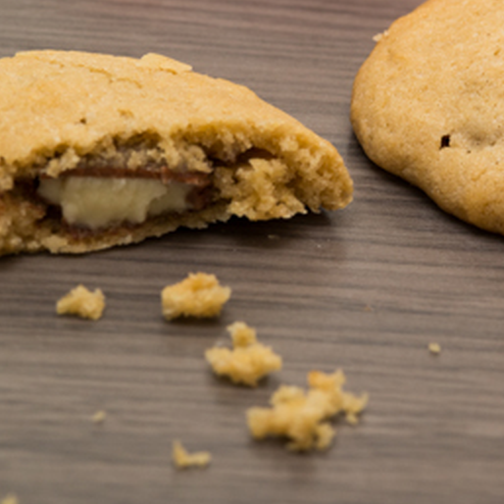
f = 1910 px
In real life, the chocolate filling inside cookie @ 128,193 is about 32mm long.
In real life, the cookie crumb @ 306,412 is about 14mm long.
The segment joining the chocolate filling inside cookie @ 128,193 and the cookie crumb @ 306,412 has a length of 42mm.
